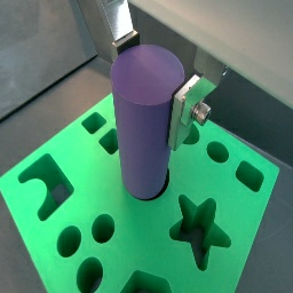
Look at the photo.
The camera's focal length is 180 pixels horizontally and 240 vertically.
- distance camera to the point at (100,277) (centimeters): 19
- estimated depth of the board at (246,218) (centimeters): 17
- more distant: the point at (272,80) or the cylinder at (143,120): cylinder at (143,120)
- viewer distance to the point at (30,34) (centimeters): 36
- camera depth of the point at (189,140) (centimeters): 26
